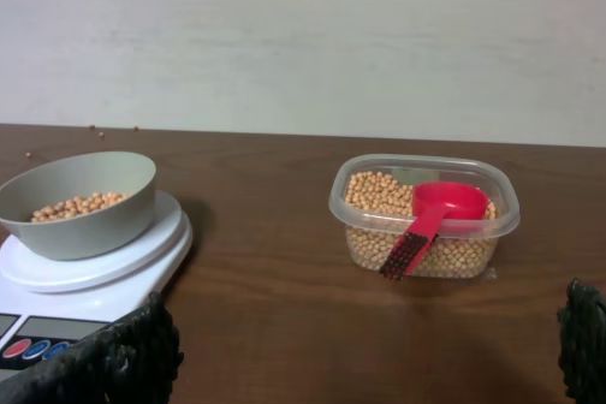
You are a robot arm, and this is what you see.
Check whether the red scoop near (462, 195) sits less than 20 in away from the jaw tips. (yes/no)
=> yes
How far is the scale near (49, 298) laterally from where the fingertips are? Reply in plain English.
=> Looks like 9.3 in left.
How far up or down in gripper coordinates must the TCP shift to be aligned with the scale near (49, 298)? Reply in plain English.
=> The up/down move of the end effector in its own frame that lines it up with the scale near (49, 298) is 4.9 in down.
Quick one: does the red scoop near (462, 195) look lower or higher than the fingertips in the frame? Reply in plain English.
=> In the frame, the red scoop near (462, 195) appears higher than the fingertips.
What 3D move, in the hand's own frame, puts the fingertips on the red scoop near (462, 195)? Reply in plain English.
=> Move the gripper 3.6 in right, 3.2 in down and 10.0 in forward.
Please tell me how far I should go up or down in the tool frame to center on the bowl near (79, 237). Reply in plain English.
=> The up/down move of the end effector in its own frame that lines it up with the bowl near (79, 237) is 3.1 in down.
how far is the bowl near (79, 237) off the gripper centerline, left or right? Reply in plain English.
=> About 8.3 in left, I think.
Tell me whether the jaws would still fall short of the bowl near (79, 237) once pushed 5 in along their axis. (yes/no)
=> yes
